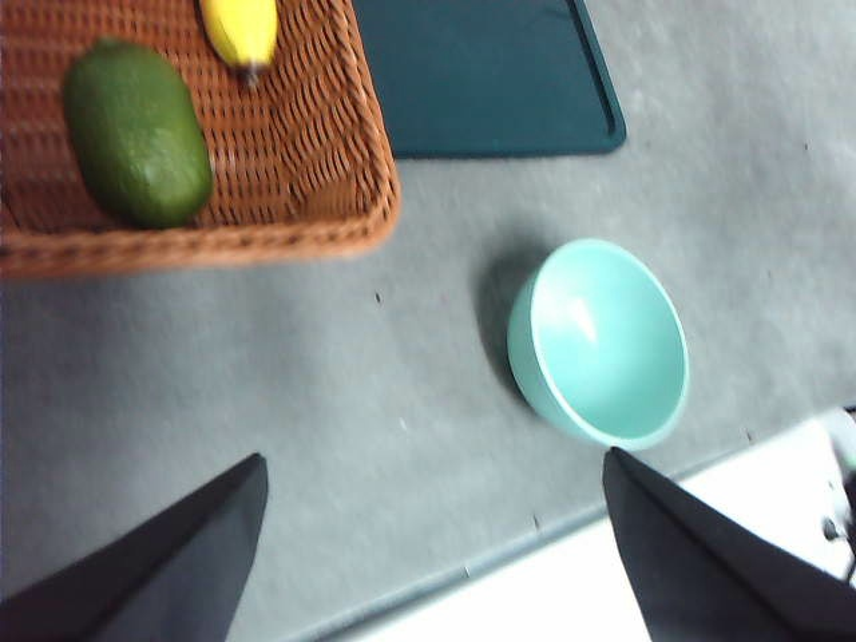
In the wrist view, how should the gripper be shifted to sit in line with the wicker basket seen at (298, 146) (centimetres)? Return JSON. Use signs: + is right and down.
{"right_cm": -7.5, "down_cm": -4.5}

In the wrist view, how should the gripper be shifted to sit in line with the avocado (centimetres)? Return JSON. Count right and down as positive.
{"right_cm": -11.9, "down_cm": -5.3}

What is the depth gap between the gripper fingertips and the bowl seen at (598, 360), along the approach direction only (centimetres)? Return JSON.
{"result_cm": 26.4}

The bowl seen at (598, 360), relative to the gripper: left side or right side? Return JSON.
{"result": "right"}

